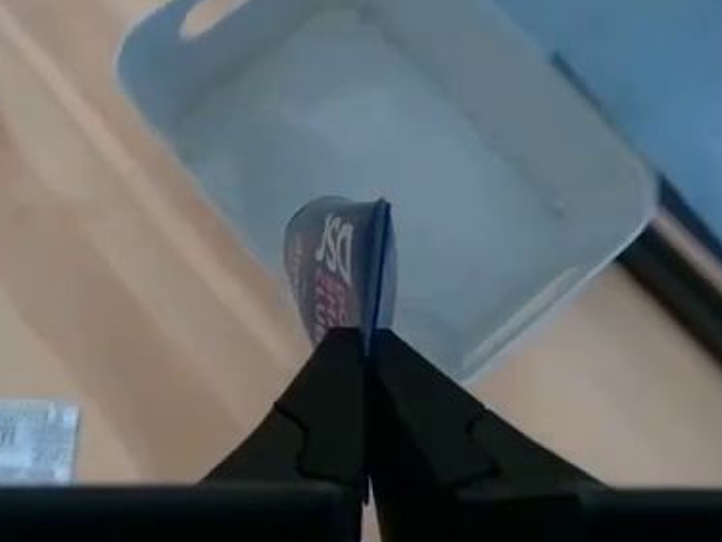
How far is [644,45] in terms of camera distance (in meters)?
1.253

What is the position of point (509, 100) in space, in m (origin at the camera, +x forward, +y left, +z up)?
(0.284, -0.066, 0.076)

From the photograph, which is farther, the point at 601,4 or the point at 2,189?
the point at 601,4

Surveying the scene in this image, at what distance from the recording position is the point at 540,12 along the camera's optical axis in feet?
4.116

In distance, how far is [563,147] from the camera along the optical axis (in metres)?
0.276

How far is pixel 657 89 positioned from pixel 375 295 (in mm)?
1312

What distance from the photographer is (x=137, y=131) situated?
1.060ft

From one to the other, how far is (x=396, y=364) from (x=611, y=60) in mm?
1318

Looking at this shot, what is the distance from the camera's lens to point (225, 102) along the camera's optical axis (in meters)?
0.325

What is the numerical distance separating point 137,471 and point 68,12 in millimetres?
252

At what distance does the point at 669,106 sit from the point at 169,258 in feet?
3.894

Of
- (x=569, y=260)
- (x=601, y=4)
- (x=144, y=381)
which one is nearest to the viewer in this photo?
(x=569, y=260)

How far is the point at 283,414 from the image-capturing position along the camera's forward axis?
7.4 cm

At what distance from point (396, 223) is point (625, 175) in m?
0.109

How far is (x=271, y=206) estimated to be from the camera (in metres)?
0.317

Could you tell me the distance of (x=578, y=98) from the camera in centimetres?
24.8

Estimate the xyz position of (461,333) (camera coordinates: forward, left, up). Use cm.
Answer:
(30.8, -4.8, -3.0)

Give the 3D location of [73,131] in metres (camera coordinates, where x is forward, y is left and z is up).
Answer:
(0.321, 0.155, 0.075)

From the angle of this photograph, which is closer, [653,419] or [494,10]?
[494,10]

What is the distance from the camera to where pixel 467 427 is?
2.83 inches

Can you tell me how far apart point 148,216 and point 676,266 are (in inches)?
10.33

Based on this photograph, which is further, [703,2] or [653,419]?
[703,2]

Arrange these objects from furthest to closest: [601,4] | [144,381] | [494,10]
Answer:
[601,4]
[144,381]
[494,10]
